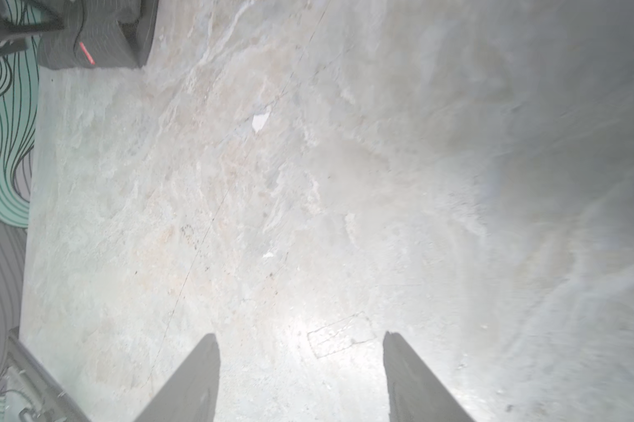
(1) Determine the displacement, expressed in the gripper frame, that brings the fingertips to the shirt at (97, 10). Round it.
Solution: The move that takes the tool tip to the shirt at (97, 10), in its own frame, is 24 cm left, 12 cm up and 34 cm forward.
